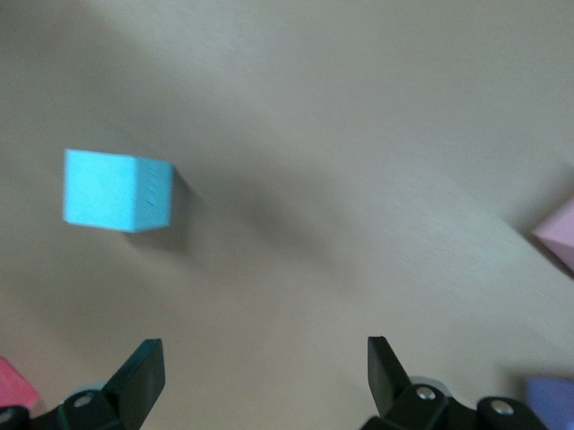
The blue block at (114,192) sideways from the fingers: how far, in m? 0.123 m to the left
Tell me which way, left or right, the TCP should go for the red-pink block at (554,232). right
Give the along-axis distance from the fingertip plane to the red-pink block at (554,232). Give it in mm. 113 mm
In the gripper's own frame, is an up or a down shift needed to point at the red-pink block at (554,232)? up
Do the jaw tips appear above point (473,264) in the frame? no
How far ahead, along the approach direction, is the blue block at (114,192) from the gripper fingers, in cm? 11.1 cm
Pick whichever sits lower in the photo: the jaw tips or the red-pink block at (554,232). the jaw tips
